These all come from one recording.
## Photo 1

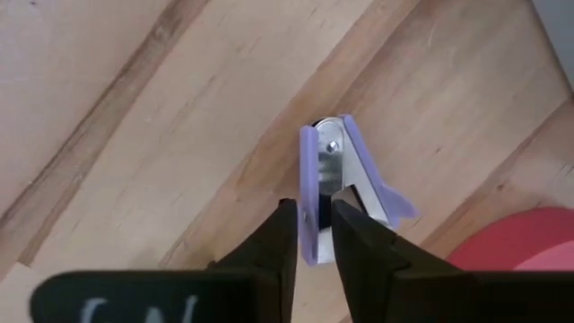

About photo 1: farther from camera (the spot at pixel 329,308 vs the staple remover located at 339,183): The spot at pixel 329,308
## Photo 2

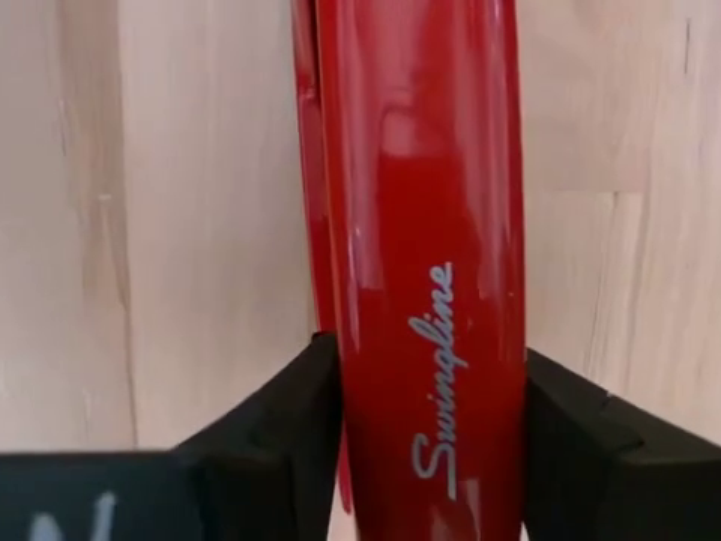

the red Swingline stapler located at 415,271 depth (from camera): 7.5 cm
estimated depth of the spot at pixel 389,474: 7.8 cm
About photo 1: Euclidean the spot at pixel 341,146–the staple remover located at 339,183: 1.3 cm
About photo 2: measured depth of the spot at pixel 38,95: 11.9 cm
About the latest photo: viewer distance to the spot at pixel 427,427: 7.6 cm
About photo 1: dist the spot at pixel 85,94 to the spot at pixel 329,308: 13.7 cm
